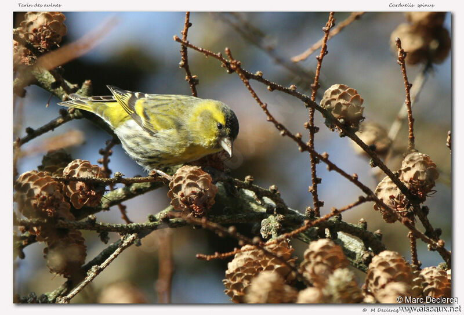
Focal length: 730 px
How far does the camera sit from the brown cone at column 255, row 266? In millimetres, please.
376

How far does the camera sit from the cone cluster at column 51, row 207? In millimetres, please.
391

With the gripper opened to 40 mm, will the brown cone at column 255, row 266 fit between the fingers?
Yes

